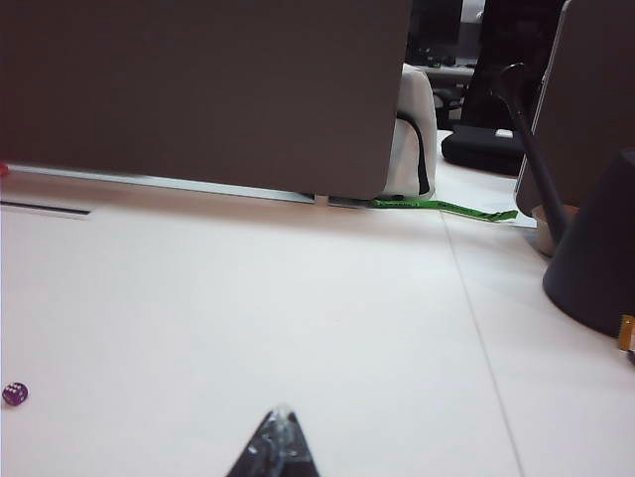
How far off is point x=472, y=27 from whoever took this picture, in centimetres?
Roughly 358.3 centimetres.
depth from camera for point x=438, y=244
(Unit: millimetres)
Roughly 647 millimetres.
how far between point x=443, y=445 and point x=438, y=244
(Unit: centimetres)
Roughly 35.0 centimetres.
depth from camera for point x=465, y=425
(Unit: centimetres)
Roughly 35.6 centimetres.
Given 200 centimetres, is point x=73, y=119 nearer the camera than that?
Yes.
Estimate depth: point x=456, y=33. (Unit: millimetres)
Roughly 3534 millimetres.
